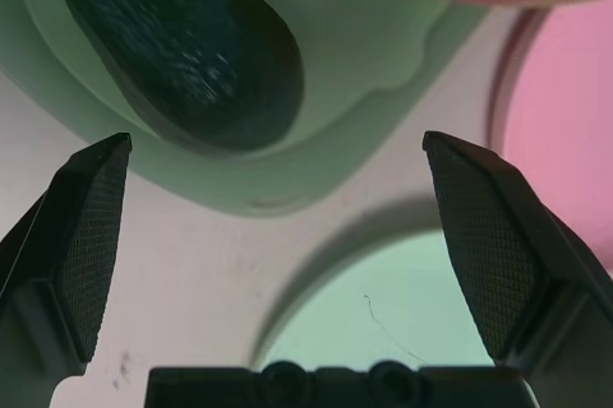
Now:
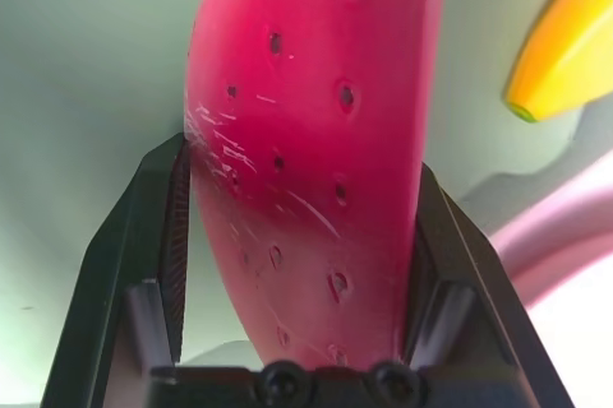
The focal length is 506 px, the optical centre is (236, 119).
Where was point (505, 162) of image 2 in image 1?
out of view
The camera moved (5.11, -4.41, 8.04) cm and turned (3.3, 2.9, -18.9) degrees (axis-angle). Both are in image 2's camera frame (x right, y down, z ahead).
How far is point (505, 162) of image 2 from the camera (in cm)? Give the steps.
Match in image 1: out of view, so can't triangulate
Estimated depth ≈ 16.4 cm
